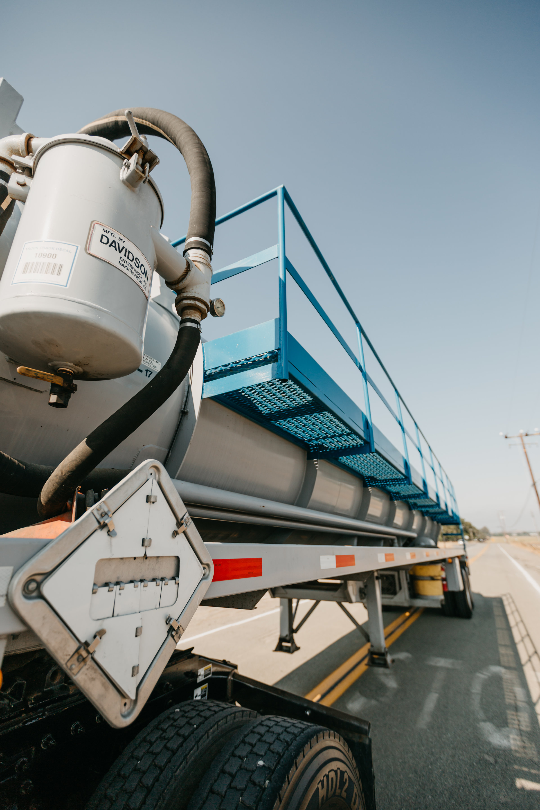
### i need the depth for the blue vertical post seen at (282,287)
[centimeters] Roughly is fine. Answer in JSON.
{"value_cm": 245}

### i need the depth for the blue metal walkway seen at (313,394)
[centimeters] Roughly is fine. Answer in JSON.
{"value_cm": 256}

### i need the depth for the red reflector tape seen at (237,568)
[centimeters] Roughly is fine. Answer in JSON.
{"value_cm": 176}

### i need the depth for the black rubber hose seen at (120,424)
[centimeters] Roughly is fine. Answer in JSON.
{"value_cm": 140}

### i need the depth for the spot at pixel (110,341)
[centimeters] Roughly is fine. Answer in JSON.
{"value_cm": 140}

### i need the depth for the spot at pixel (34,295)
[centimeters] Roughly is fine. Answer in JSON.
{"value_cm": 132}

